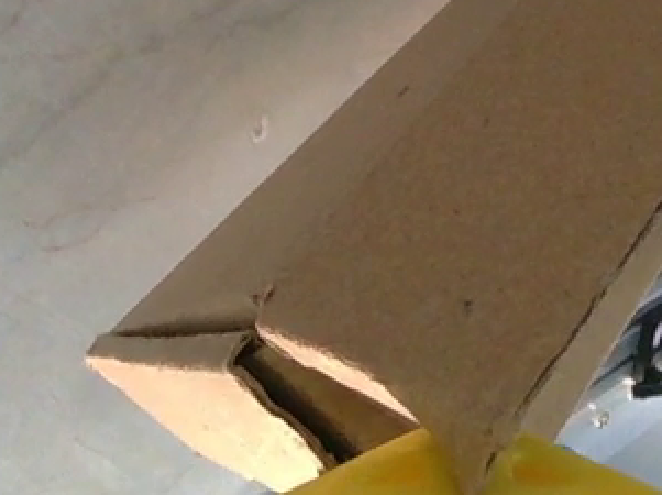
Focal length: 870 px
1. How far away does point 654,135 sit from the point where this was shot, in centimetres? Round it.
9 centimetres
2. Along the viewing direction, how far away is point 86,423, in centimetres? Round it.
30 centimetres
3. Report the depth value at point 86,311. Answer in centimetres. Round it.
27 centimetres
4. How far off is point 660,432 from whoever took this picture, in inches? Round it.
24 inches
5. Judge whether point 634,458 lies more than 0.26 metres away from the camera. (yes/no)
Yes
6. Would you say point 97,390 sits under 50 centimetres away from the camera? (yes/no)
Yes
